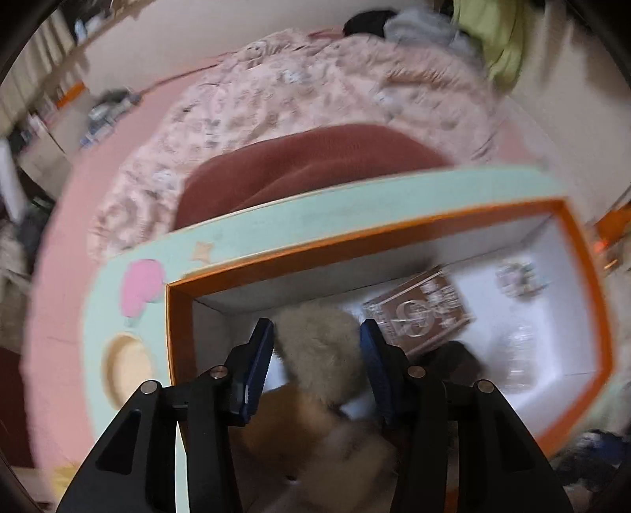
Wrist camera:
how far away is the brown patterned carton seen at column 421, row 312 from the camera in this shot
Options: 5.4 inches | 3.0 inches
5.4 inches

Next, the distance between the brown patterned carton seen at column 421, row 312 and the fluffy beige plush toy seen at column 319, row 355.
Options: 2.7 inches | 1.4 inches
2.7 inches

what's the real distance the point at column 154, row 185 to the orange box seen at column 299, row 253
Options: 31.7 inches | 18.9 inches
18.9 inches

